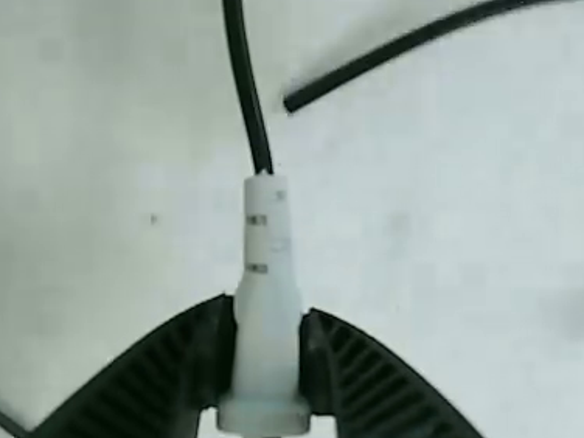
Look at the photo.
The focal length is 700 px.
What's the distance from my viewpoint to the surface at [261, 84]?
The z-distance from the camera to the surface at [261, 84] is 15.7 cm.
What's the distance from my viewpoint to the surface at [305, 215]?
The z-distance from the camera to the surface at [305, 215] is 16.8 cm.
What's the distance from my viewpoint to the surface at [541, 286]?
The z-distance from the camera to the surface at [541, 286] is 17.7 cm.
What's the distance from my viewpoint to the surface at [365, 106]?
The z-distance from the camera to the surface at [365, 106] is 16.0 cm.
